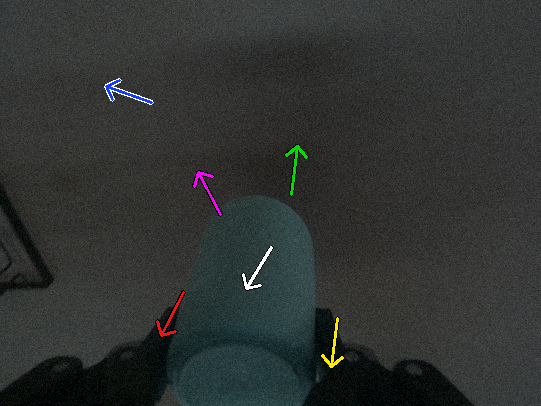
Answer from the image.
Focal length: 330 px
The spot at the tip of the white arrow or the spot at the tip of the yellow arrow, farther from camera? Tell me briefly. Looks like the spot at the tip of the white arrow.
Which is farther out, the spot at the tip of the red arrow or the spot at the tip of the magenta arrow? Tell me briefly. The spot at the tip of the magenta arrow, I'd say.
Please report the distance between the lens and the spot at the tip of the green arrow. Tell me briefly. 31.9 cm, roughly.
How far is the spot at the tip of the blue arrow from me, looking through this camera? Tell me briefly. Its depth is about 30.0 cm.
